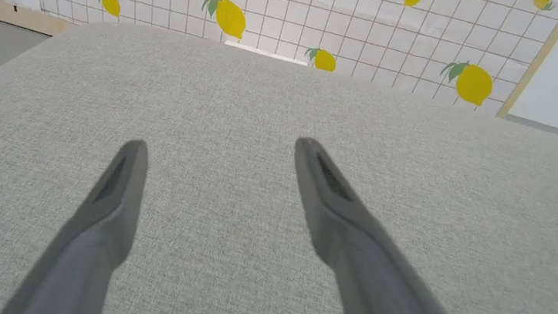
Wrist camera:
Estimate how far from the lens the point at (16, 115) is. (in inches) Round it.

About 11 inches.

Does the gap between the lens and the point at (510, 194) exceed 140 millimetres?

yes

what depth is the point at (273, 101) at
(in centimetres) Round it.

Looks like 36 centimetres.

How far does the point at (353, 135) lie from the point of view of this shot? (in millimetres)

It's roughly 344 millimetres from the lens.

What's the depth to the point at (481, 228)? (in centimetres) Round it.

Looks like 29 centimetres.

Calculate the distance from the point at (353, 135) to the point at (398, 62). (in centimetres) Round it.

I'd say 68 centimetres.

